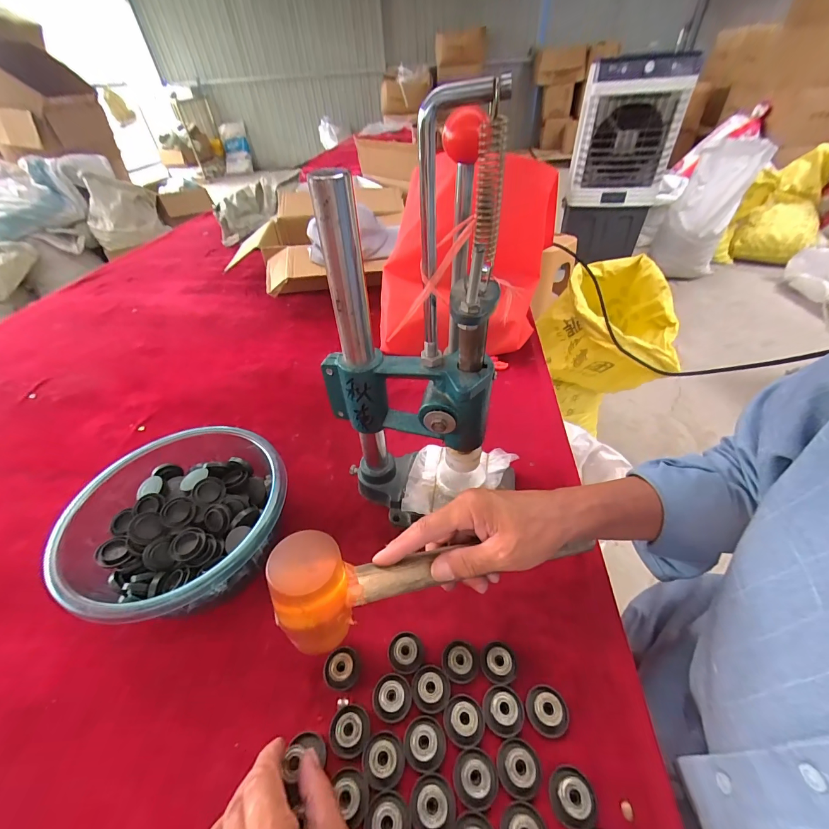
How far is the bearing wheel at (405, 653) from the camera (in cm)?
33.2
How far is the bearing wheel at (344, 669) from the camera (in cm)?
32.4
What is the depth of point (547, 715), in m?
0.288
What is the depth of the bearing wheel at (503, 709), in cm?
29.7
